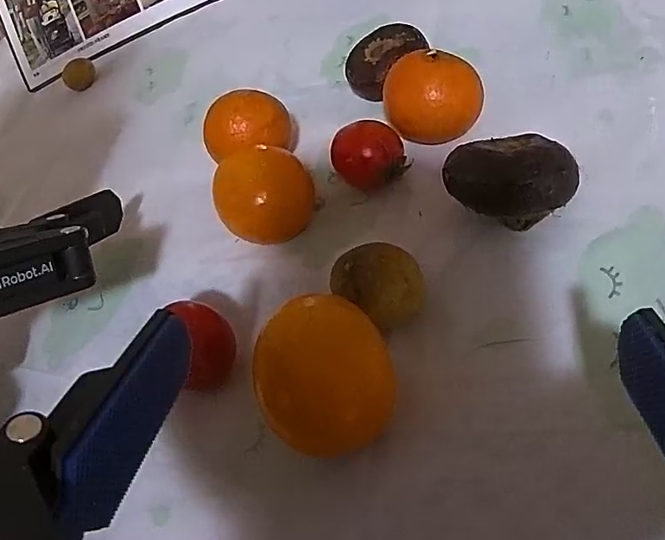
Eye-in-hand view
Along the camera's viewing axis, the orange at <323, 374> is 5 inches out.
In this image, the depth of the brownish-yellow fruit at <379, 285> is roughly 6 inches.
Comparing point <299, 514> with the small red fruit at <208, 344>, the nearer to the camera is point <299, 514>.
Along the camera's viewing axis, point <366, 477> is 5 inches out.
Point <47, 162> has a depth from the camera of 13 inches.
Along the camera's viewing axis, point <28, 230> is 6 inches out.
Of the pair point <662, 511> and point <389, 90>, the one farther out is point <389, 90>.
